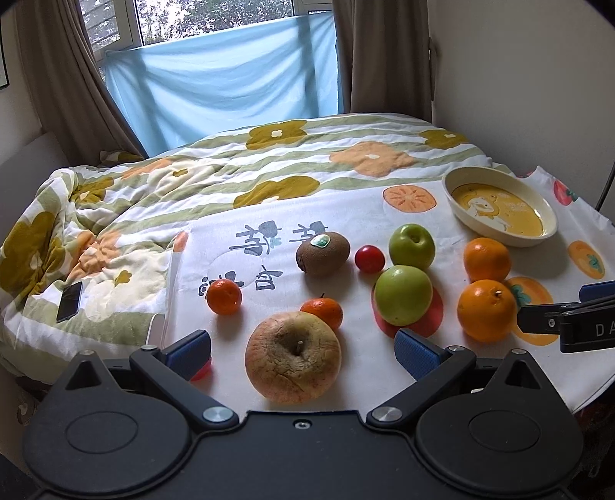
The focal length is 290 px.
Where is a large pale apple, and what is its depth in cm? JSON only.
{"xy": [293, 362], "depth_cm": 18.4}
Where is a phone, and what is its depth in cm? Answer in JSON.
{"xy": [69, 295], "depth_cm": 59.0}
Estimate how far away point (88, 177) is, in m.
1.037
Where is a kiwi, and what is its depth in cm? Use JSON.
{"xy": [323, 253], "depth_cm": 29.1}
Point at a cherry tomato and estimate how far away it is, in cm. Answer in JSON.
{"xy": [369, 259], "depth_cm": 29.6}
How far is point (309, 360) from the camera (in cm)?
18.6
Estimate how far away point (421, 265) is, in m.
0.275
